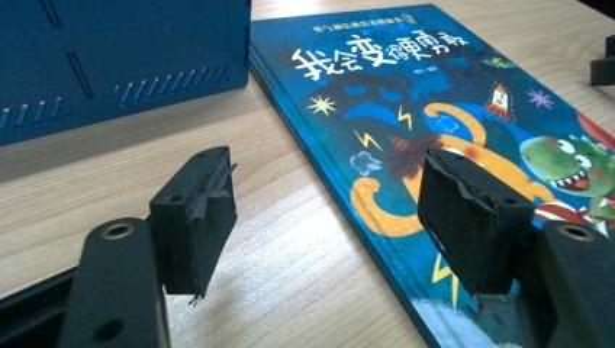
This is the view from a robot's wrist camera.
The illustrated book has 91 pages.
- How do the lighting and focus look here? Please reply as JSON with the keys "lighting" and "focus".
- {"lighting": "bright, with a glare on the tabletop", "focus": "mostly clear, slightly soft"}
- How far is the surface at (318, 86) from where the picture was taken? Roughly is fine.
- 0.23 meters
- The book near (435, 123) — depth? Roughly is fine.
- 0.22 meters
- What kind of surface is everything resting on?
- Everything is resting on a light tabletop with a wood-grain look.
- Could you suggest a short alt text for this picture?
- A robot gripper's black fingers hover over a table with a colourful illustrated children's book and a blue slotted object.
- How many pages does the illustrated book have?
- 91 pages
